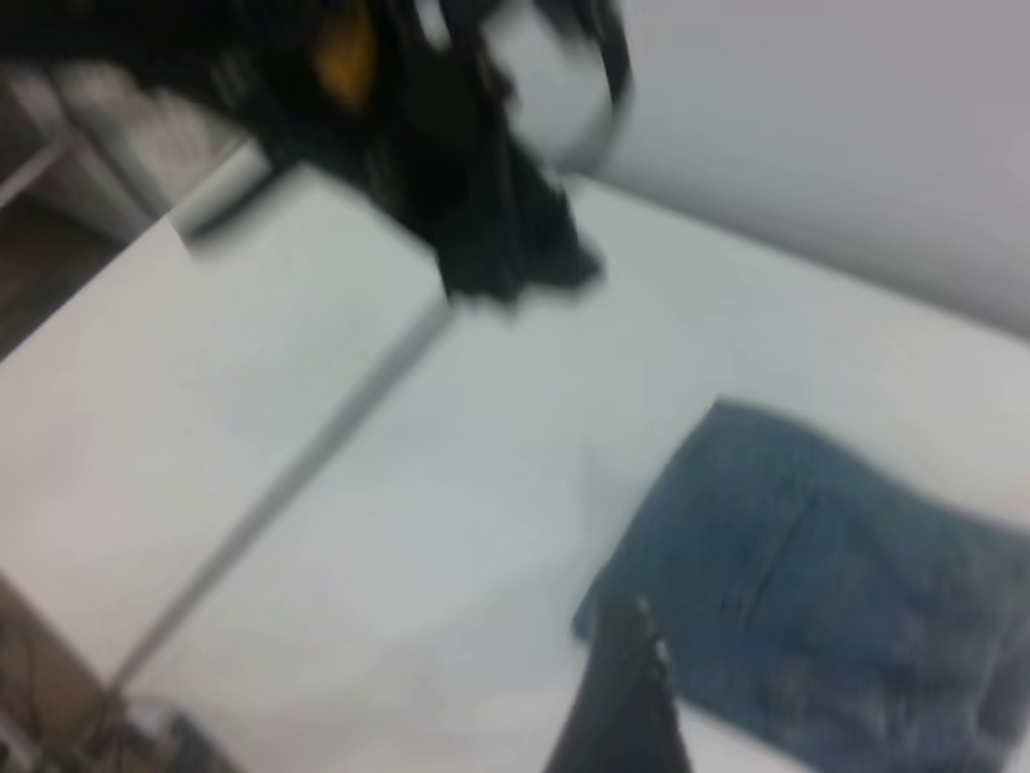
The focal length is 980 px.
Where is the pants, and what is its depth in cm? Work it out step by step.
Location: (821, 596)
Edge pixels: (766, 742), (893, 480)
Size in pixels = sqrt((893 - 766)^2 + (742 - 480)^2) = 291 px
True size ≈ 19.6 cm
Distance = focal length * true size / size in pixels = 980 * 19.6 / 291 = 66.0 cm
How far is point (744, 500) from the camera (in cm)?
65.8
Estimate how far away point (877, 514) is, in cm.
63.6
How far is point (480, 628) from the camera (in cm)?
69.9
